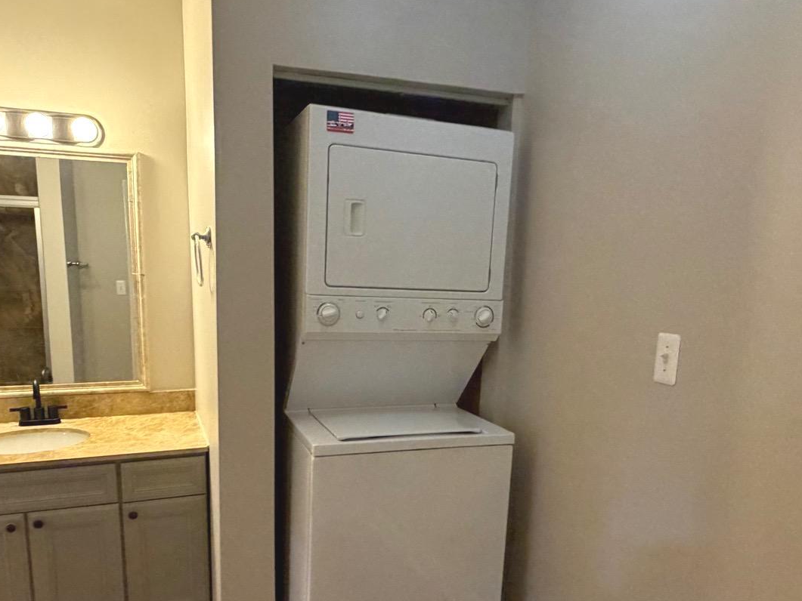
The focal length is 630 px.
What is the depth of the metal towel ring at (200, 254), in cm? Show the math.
Endpoints: (200, 231), (203, 285)
True size ≈ 16.7 cm
Size in pixels = √((203 − 200)² + (285 − 231)²) = 54 px
Depth = focal length × true size ÷ size in pixels = 630 × 16.7 ÷ 54 = 194.8 cm
